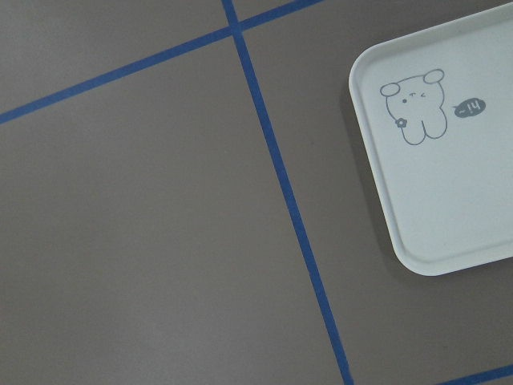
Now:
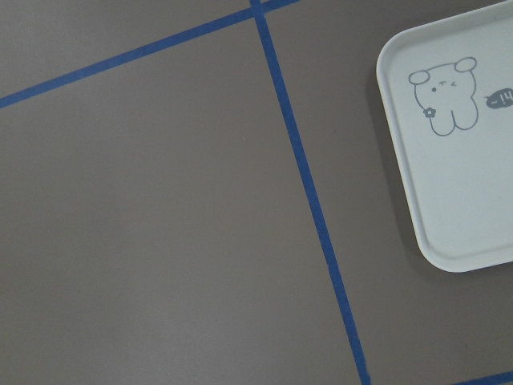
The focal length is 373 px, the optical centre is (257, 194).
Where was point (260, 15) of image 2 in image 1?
[238, 33]
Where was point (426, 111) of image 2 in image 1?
[397, 121]
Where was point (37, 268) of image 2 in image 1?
[28, 281]
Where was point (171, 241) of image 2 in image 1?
[158, 252]
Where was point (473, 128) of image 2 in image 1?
[442, 137]
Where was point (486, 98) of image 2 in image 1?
[454, 107]
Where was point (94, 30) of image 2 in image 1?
[80, 51]
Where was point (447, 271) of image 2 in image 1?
[422, 275]
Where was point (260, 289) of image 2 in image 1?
[244, 297]
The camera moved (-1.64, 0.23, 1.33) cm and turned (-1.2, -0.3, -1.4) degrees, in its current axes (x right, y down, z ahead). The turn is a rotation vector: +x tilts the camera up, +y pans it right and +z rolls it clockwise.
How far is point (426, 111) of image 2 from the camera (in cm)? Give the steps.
Same point in image 1: (397, 121)
Lens distortion: small
Without the rotation = (397, 121) rotated by (1.2, 0.3, 1.4) degrees = (402, 116)
Parallax in x = 402 − 426 = -24 px
Pixels from centre = 402 − 257 = 145 px
Depth = (focal length × move right − pixels from centre × move ahead) / parallax = (373 × (-1.64) − 145 × 1.33) / (-24) = (-611.72 − 192.85) / (-24) = -804.57 / (-24) = 33.5 cm
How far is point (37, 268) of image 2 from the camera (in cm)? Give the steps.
Same point in image 1: (28, 281)
Lens distortion: small
Without the rotation = (28, 281) rotated by (1.2, 0.3, 1.4) degrees = (30, 267)
Parallax in x = 30 − 37 = -7 px, too small to triangulate
Depth ≈ 39.5 cm
